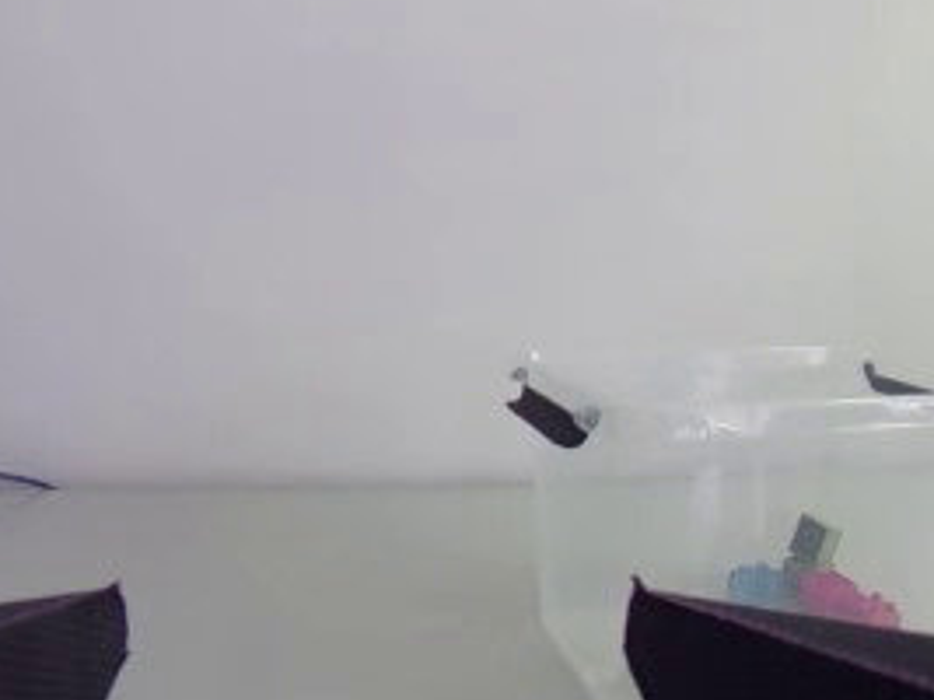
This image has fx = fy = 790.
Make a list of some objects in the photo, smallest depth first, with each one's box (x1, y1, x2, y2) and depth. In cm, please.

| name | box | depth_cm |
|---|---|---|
| blue object | [728, 564, 791, 609] | 38.2 |
| pink object | [798, 570, 899, 630] | 38.7 |

